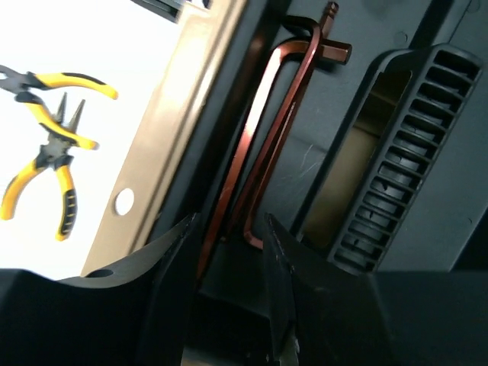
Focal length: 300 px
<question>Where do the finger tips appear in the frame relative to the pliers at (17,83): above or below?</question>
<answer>Below</answer>
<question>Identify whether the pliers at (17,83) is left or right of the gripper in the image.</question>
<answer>Left</answer>
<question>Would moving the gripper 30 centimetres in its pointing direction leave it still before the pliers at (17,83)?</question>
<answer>No</answer>
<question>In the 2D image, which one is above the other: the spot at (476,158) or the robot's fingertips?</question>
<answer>The spot at (476,158)</answer>
